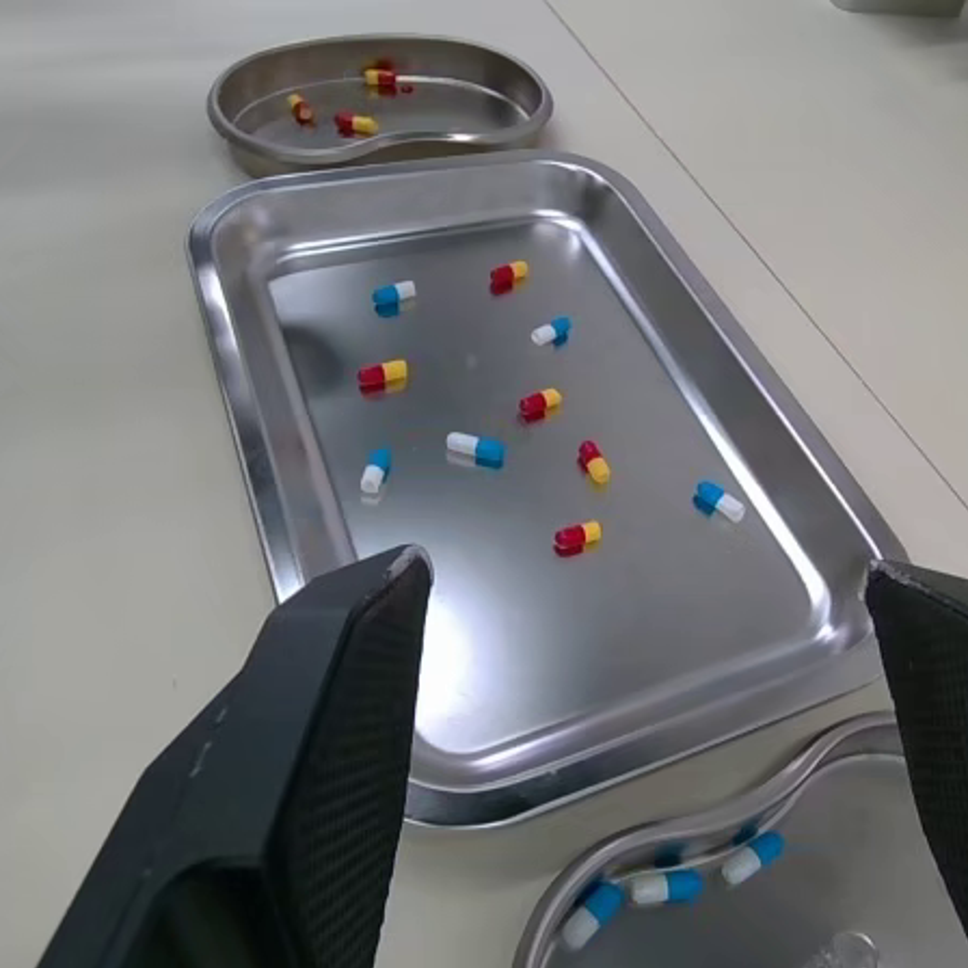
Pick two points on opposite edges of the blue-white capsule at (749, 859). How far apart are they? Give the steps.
Physical span ≈ 2.1 cm
Edge pixels: (725, 877), (781, 837)
Span in the image = √((781 − 725)² + (877 − 837)²) = 69 px
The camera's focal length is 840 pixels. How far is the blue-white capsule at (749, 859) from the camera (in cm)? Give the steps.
Depth = focal length × physical span ÷ span in the image = 840 × 2.1 ÷ 69 = 25.6 cm
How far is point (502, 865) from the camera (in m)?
0.243
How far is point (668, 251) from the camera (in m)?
0.387
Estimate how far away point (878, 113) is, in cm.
54.6
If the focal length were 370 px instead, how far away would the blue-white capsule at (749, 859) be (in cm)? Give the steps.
Depth = focal length × physical span ÷ span in the image = 370 × 2.1 ÷ 69 = 11.3 cm
